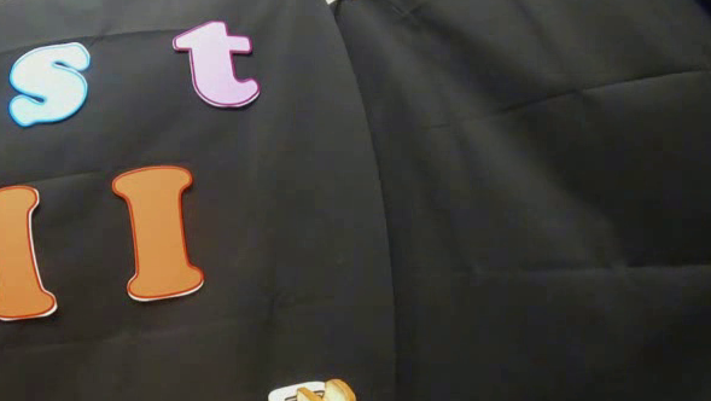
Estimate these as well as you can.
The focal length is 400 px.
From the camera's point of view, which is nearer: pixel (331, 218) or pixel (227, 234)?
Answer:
pixel (227, 234)
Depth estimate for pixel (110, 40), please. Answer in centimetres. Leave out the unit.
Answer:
71
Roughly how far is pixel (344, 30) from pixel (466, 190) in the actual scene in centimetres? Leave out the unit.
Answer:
67
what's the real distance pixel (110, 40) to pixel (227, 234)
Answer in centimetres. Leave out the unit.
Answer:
61
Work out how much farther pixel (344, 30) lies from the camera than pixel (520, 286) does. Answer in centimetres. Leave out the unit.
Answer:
38
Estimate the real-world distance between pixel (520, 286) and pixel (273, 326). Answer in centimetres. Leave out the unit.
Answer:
56
